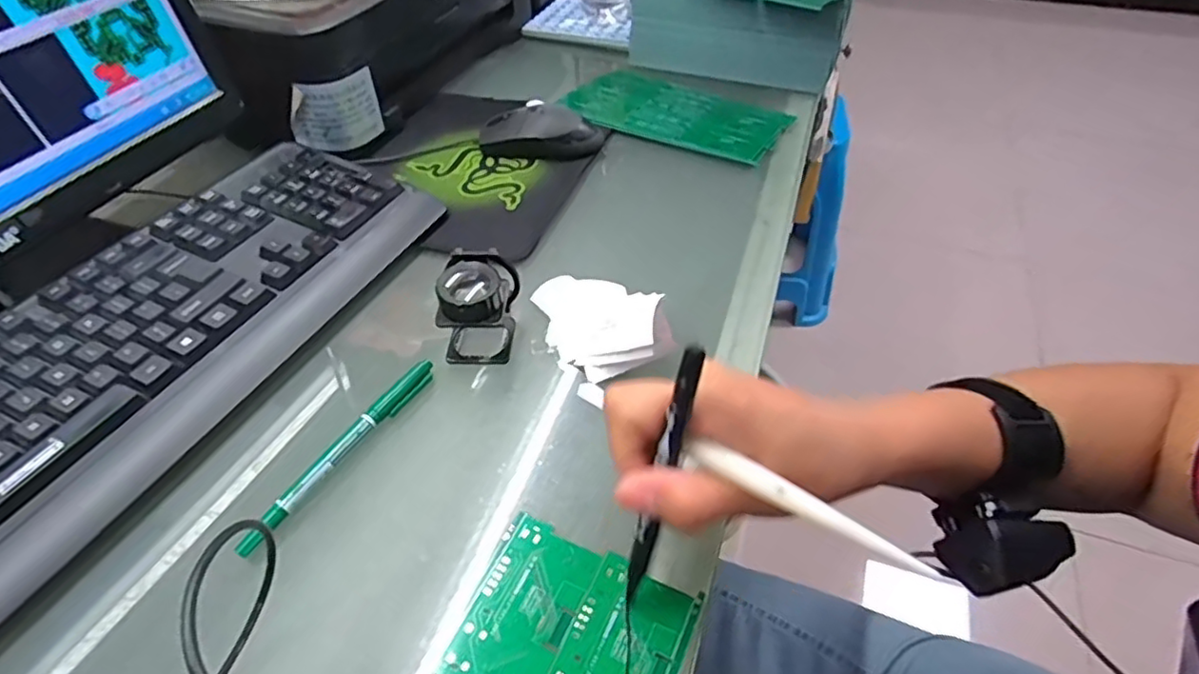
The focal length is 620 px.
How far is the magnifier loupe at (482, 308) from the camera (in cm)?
39.9
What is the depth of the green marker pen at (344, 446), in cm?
34.8
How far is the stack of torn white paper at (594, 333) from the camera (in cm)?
40.5
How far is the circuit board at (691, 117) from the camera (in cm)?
64.3
